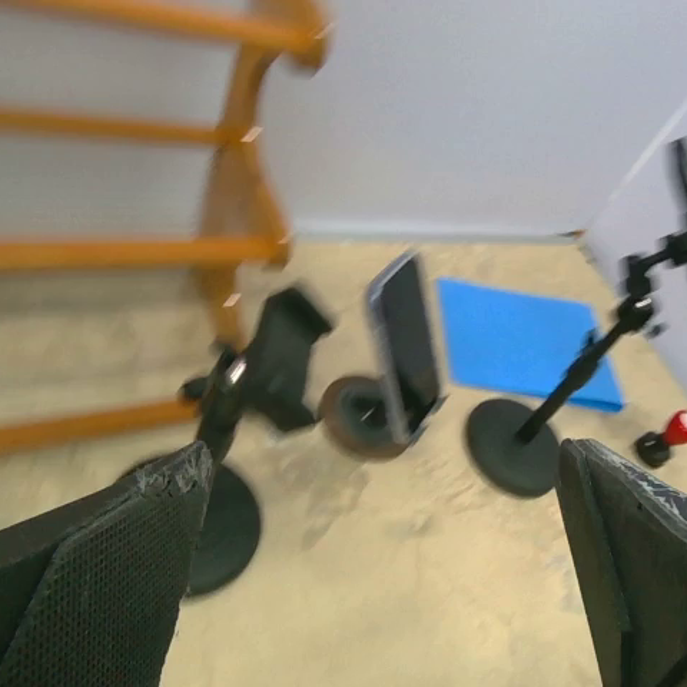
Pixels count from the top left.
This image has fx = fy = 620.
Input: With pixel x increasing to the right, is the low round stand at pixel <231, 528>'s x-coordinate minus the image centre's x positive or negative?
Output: negative
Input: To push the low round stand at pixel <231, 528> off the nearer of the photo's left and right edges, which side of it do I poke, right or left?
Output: right
